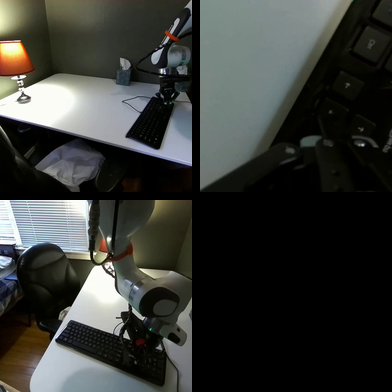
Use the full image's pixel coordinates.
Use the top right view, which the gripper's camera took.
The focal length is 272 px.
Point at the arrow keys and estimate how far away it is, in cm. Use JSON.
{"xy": [347, 85], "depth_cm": 17.0}
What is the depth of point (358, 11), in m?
0.172
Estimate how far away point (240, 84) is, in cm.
19.5
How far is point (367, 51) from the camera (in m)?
0.168
